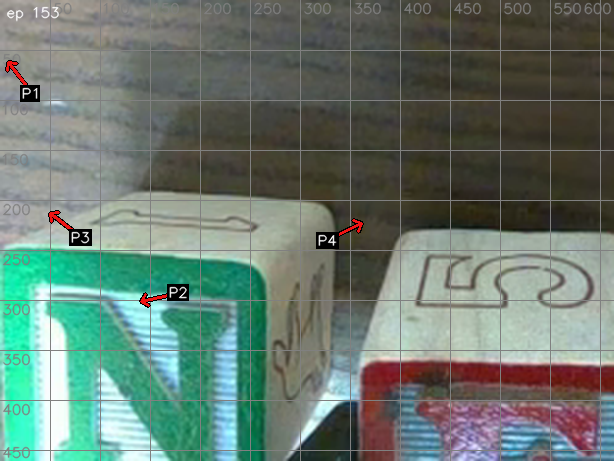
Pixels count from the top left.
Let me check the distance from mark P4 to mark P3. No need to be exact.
0.05 metres
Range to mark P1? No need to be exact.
0.12 metres
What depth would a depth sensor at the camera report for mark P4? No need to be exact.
0.11 metres
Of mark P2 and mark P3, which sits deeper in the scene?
mark P3
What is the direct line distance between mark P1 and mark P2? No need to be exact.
0.05 metres
